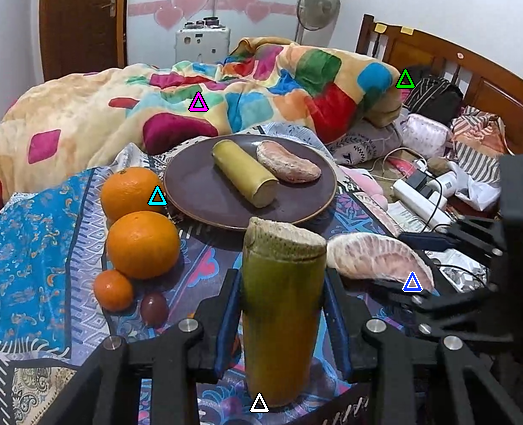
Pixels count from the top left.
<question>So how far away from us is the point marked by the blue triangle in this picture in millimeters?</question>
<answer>192 millimeters</answer>
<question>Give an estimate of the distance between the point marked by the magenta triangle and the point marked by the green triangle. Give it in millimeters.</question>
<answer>1080 millimeters</answer>
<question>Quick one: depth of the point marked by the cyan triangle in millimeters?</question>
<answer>234 millimeters</answer>
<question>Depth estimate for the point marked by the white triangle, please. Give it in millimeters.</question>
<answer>123 millimeters</answer>
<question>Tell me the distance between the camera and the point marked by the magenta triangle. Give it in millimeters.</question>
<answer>585 millimeters</answer>
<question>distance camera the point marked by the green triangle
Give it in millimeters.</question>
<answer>1056 millimeters</answer>
